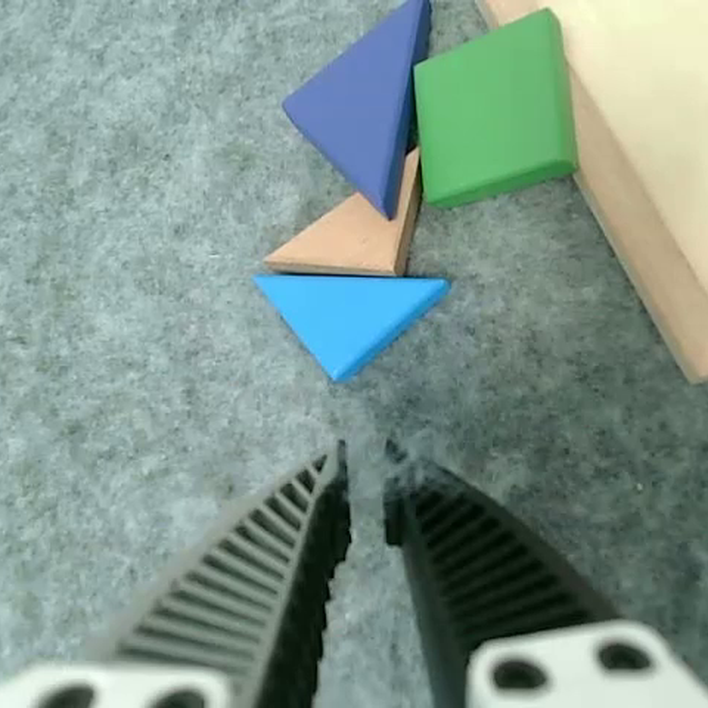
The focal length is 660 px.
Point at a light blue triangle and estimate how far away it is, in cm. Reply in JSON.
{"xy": [350, 313], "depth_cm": 15.7}
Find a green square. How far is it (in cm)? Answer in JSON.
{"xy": [493, 108], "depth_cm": 15.1}
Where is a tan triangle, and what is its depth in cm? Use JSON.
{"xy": [365, 238], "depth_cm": 16.0}
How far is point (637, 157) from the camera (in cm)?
15.5
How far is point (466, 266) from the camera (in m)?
0.162
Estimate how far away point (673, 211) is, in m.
0.150
